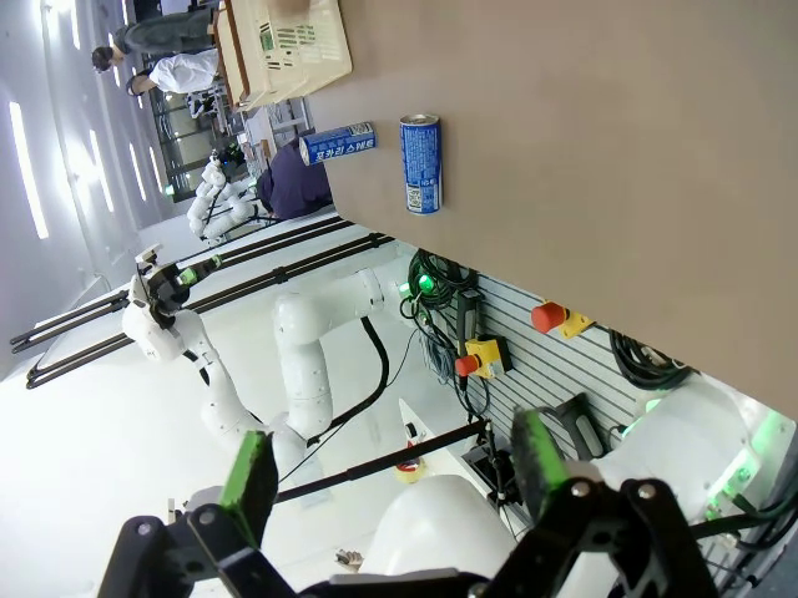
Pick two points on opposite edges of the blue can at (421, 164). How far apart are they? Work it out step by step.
Physical size ~ 4.9 cm
Opposite edges: (404, 164), (440, 164)
Apparent size = 440 - 404 = 36 px
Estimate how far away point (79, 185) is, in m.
3.466
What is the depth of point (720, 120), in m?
0.229
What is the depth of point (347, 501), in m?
1.750
